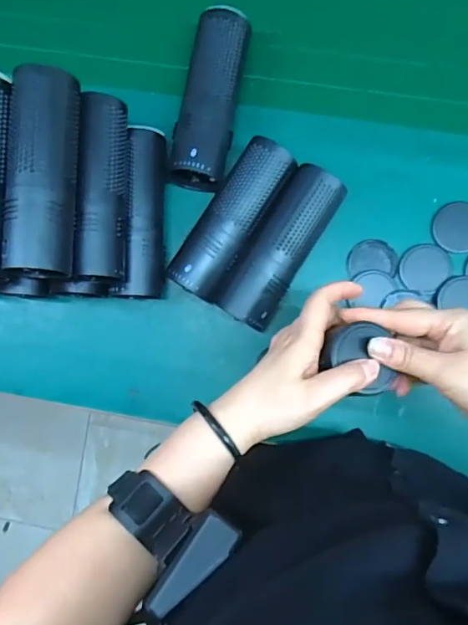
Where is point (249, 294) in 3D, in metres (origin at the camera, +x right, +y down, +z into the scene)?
(0.015, -0.016, 0.480)

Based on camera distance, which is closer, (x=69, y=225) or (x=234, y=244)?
(x=69, y=225)

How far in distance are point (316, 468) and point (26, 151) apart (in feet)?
1.099

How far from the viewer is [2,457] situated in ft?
4.165

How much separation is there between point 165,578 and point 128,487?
59 mm

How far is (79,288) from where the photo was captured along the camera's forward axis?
0.494 meters

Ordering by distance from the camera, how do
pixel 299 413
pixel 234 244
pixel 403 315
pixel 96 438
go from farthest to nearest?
pixel 96 438 → pixel 234 244 → pixel 403 315 → pixel 299 413

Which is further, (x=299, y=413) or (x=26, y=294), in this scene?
(x=26, y=294)

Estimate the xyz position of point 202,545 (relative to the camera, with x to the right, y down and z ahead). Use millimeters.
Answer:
(-19, 142, 299)

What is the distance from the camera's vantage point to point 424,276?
0.517m

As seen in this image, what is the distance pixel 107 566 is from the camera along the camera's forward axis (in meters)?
0.294

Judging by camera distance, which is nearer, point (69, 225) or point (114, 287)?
point (69, 225)

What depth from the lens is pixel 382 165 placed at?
0.530 m

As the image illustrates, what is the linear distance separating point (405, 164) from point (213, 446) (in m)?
0.363

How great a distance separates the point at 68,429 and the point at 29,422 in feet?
0.333

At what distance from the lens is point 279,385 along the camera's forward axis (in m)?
0.343

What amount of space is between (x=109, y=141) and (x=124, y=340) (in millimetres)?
197

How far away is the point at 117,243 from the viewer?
1.498 feet

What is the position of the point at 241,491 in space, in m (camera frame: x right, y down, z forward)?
(0.005, 0.129, 0.357)

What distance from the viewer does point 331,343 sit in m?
0.364

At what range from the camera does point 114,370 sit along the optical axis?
1.719ft

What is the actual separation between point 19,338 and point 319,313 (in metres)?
0.340

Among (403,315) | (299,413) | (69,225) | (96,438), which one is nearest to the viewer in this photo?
(299,413)
